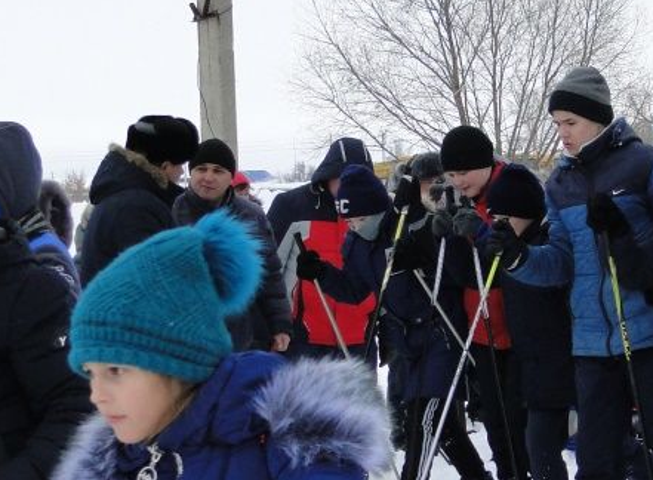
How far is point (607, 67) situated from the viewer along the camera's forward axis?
25528 millimetres

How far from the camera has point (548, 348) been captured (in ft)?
17.7

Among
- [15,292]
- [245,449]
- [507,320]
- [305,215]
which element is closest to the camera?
[245,449]

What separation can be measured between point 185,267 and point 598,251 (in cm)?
325

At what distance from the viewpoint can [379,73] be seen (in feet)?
82.7

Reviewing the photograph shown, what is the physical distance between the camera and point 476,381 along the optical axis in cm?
614

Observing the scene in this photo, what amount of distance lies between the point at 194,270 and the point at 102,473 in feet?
1.22

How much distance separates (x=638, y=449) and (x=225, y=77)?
3886 millimetres

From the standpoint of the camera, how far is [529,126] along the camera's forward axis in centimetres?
2563

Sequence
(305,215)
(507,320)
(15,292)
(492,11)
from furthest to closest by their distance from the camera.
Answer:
(492,11) > (305,215) > (507,320) > (15,292)

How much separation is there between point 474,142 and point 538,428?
4.21 ft

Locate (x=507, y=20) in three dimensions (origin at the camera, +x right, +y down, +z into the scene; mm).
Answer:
(3515, -4260, 24738)

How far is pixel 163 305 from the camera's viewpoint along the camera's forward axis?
2.00 metres

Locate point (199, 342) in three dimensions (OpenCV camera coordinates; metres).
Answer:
(-0.20, 0.16, 2.01)

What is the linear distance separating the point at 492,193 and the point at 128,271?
3485mm

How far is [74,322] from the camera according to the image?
2.08 metres

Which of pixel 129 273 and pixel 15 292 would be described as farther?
pixel 15 292

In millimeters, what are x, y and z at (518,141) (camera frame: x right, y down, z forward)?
(3947, -2017, 25932)

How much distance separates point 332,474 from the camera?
6.09ft

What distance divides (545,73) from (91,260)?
2122 cm

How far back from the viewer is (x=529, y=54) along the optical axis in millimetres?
25084

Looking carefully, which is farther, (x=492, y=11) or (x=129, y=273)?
(x=492, y=11)

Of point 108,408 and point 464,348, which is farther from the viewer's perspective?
point 464,348
